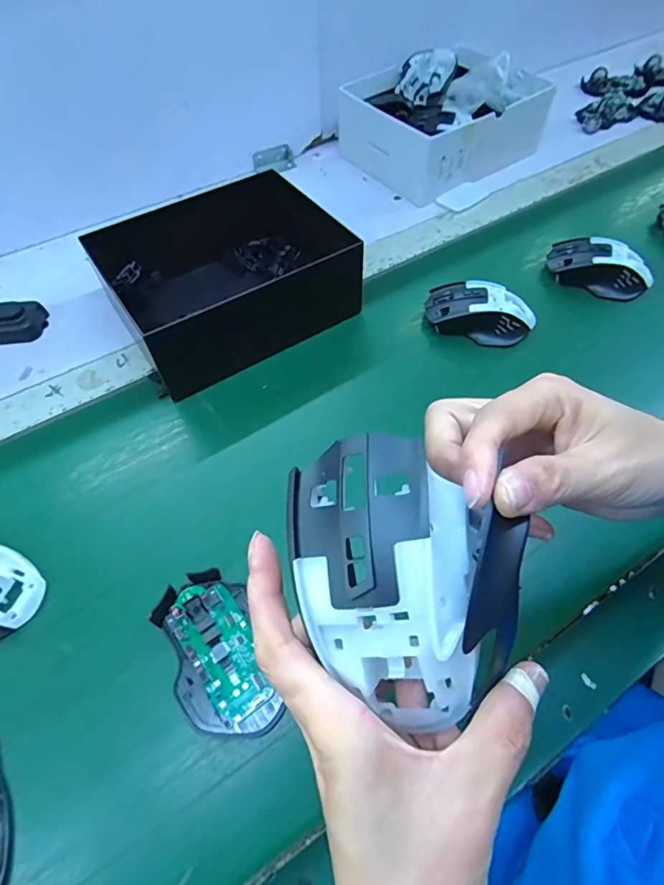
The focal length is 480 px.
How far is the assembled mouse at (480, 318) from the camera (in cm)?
49.7
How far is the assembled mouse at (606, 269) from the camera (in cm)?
54.9
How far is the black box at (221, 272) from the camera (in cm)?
49.8
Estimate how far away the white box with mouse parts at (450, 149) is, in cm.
66.7
